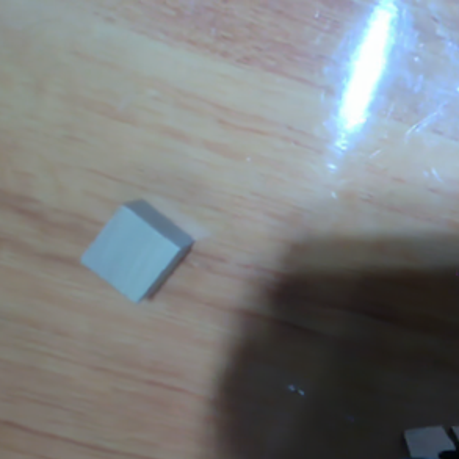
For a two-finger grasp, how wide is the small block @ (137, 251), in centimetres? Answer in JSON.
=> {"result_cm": 3}
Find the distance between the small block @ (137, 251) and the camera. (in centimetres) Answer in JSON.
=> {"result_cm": 29}
